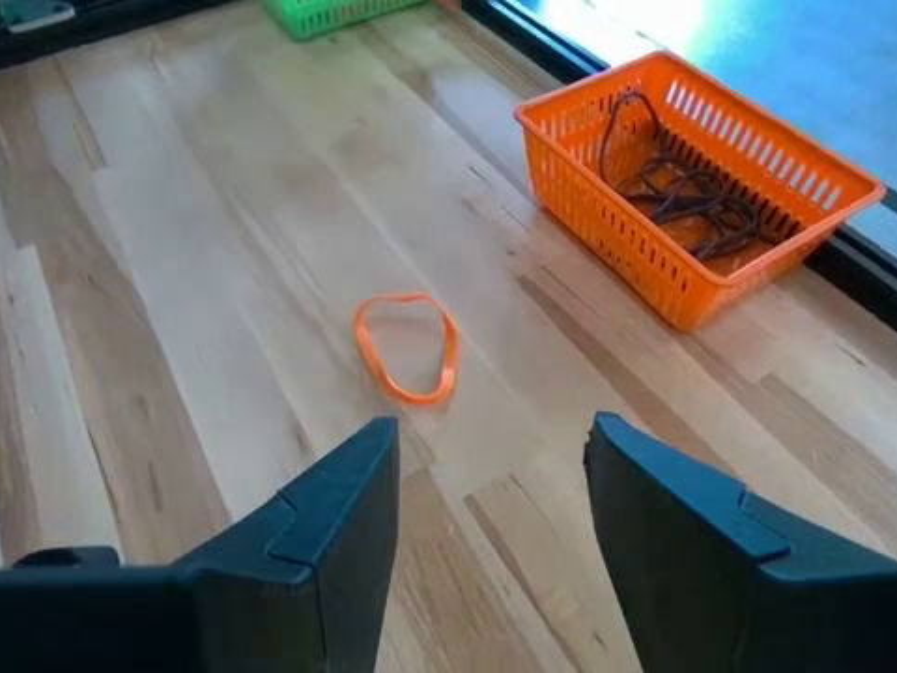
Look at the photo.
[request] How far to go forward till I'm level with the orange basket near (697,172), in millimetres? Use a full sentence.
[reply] In the gripper's forward direction, the gap from the tips to the orange basket near (697,172) measures 275 millimetres.
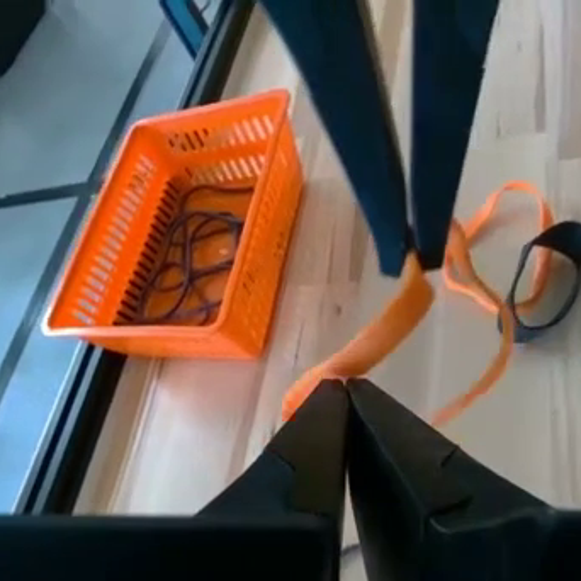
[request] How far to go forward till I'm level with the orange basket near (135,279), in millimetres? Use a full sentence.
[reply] In the gripper's forward direction, the gap from the tips to the orange basket near (135,279) measures 220 millimetres.
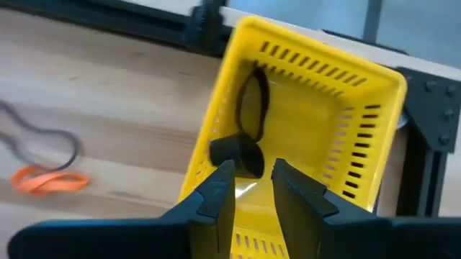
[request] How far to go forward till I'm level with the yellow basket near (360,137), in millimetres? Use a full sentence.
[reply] In the gripper's forward direction, the gap from the tips to the yellow basket near (360,137) measures 61 millimetres.
